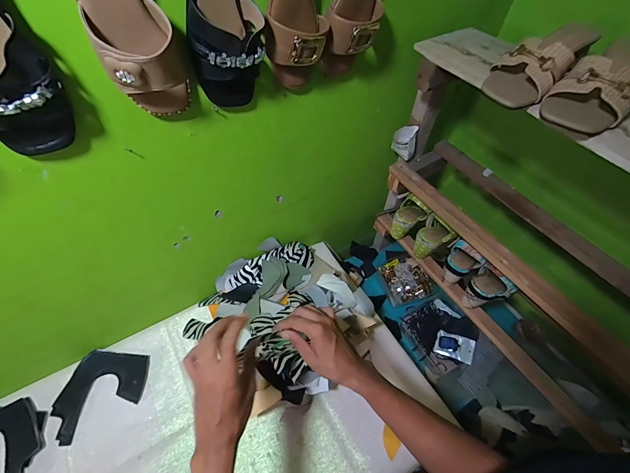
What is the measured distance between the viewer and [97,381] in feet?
2.341

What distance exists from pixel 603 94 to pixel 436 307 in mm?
701

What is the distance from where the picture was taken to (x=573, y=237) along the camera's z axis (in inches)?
22.88

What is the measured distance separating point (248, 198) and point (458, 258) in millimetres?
535

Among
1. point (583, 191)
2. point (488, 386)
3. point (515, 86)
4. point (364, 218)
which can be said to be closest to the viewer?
point (515, 86)

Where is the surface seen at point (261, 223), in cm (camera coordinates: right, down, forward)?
(-13.8, -3.4, 74.5)

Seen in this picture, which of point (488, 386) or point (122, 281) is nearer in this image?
point (122, 281)

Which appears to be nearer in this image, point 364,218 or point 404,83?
point 404,83

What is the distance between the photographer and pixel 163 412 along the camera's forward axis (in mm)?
685

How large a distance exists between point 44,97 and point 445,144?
0.803 meters

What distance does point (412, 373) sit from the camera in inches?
28.52

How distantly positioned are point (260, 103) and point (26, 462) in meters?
0.886

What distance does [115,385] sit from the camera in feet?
2.309

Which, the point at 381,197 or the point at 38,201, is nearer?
the point at 38,201

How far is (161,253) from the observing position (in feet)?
2.167

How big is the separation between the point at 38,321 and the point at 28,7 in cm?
57.1

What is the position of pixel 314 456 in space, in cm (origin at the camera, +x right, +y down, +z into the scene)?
(-0.1, 48.6, 63.8)

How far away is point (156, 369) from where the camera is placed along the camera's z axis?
72.9 cm

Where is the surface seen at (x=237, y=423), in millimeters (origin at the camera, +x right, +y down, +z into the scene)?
(-92, 222, 344)

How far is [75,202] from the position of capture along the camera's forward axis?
46.3cm

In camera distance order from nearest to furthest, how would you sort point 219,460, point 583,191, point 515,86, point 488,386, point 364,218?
point 219,460, point 515,86, point 583,191, point 488,386, point 364,218

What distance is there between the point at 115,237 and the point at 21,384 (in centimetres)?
47.4

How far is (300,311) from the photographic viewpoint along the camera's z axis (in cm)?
45.0
